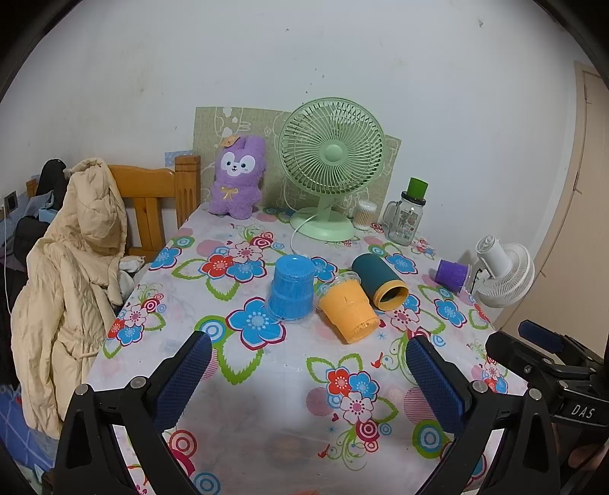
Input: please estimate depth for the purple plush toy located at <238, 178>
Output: 531 millimetres
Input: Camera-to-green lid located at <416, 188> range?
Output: 546 millimetres
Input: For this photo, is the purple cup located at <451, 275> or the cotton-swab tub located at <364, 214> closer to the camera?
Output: the purple cup
